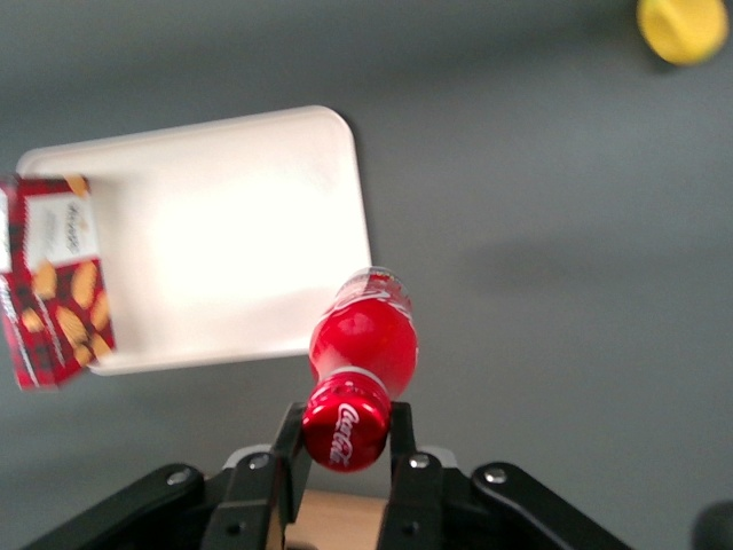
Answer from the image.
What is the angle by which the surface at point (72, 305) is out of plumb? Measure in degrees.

6°

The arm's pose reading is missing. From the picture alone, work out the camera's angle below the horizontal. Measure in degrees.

76°

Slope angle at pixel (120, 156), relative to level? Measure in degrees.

0°

